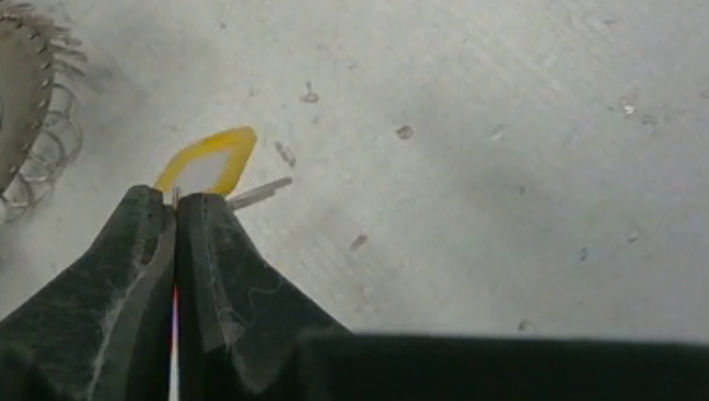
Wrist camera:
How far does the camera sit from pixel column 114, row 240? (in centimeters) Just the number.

10.7

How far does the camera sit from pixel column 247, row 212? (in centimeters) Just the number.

31.3

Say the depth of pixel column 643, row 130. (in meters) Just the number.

0.289

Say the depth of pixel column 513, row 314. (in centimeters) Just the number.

30.0

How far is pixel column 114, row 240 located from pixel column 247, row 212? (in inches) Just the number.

8.1

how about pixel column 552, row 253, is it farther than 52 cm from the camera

nope

